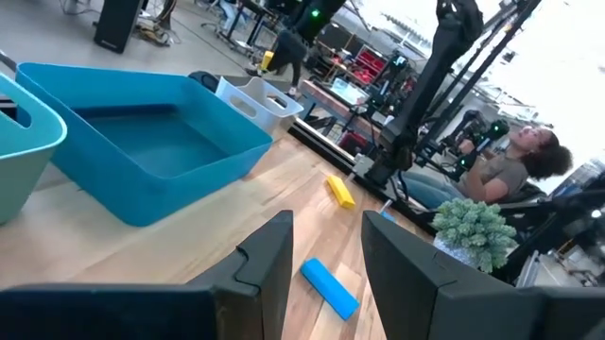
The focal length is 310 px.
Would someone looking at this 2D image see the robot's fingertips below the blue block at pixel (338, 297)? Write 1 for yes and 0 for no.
0.

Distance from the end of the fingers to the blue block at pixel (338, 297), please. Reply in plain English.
roughly 10.2 in

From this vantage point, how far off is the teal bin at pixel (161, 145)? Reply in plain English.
16.2 in, roughly.

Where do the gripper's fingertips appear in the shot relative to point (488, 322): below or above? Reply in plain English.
The gripper's fingertips appear above point (488, 322) in the shot.

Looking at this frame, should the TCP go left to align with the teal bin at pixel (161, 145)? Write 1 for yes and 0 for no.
1

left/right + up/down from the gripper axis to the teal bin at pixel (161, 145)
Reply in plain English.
The gripper should go 8.0 in to the left and 2.0 in down.

